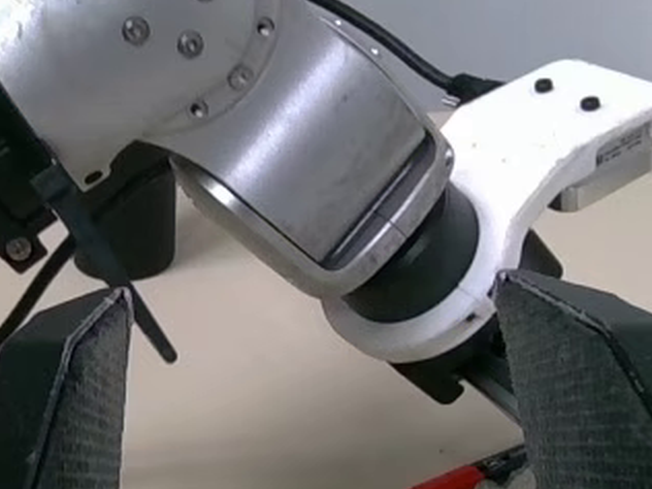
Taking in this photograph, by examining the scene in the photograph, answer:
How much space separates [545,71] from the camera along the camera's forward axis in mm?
262

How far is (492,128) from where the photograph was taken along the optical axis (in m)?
0.25

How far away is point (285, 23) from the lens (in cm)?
18.6

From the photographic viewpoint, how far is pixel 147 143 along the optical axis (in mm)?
185

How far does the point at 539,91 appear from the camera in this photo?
10.21 inches

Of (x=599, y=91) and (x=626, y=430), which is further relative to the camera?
(x=599, y=91)

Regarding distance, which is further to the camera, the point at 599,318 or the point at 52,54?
the point at 52,54

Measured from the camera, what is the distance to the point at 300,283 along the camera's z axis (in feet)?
0.68

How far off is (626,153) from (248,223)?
0.12m

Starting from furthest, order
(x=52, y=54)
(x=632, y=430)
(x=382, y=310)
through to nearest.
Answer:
1. (x=382, y=310)
2. (x=52, y=54)
3. (x=632, y=430)

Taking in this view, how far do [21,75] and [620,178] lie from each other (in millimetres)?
177

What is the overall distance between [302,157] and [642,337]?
0.12 m

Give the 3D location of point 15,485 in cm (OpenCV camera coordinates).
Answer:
(-2.4, 1.9, 6.1)

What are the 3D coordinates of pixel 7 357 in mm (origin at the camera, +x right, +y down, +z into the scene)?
(-30, 11, 74)

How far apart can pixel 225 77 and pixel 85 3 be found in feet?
0.11

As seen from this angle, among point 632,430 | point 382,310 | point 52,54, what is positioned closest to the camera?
point 632,430

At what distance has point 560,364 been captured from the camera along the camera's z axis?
8.8cm

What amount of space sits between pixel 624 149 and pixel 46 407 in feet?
0.70

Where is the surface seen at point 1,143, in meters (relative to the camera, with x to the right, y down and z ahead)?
(-0.069, -0.022, 0.165)

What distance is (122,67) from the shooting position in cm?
16.9

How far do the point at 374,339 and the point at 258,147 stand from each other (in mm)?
72

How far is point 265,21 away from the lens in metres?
0.18
